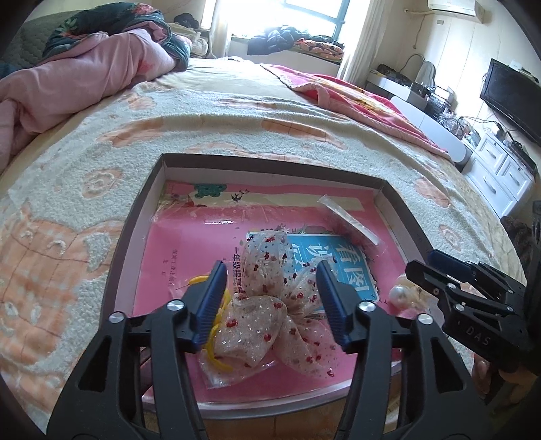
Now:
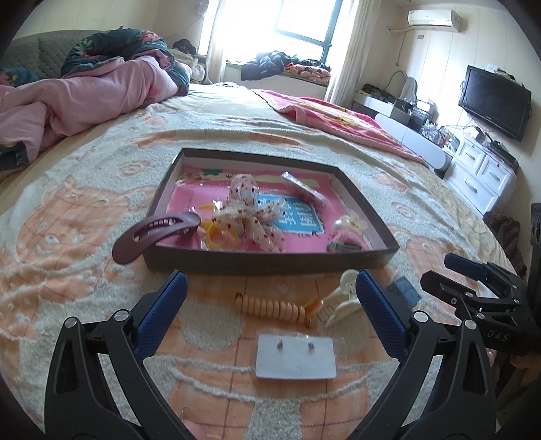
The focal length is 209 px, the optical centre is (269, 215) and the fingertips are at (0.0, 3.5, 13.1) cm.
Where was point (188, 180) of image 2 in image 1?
[173, 209]
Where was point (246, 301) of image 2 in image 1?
out of view
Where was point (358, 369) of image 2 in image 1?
out of view
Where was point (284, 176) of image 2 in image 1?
[321, 200]
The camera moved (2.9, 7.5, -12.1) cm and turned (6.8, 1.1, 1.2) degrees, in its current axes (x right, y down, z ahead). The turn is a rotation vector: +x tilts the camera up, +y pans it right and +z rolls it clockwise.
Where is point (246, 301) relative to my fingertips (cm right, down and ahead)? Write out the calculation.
Match in image 1: out of view, so can't triangulate
Estimated depth ≈ 16.7 cm
Right of the camera ≈ -2.0 cm
Down from the camera ≈ 7.3 cm
Offset = (right, down, depth) - fingertips = (-2.0, 7.3, 16.7) - (0.0, 3.5, 13.1) = (-2.0, 3.8, 3.6) cm
Is that point where the fingertips would close? no
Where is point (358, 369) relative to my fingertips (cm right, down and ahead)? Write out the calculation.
Match in image 1: out of view, so can't triangulate
Estimated depth ≈ 13.5 cm
Right of the camera ≈ 7.8 cm
Down from the camera ≈ 13.5 cm
Offset = (right, down, depth) - fingertips = (7.8, 13.5, 13.5) - (0.0, 3.5, 13.1) = (7.8, 10.0, 0.4) cm
Is that point where the fingertips would close? no
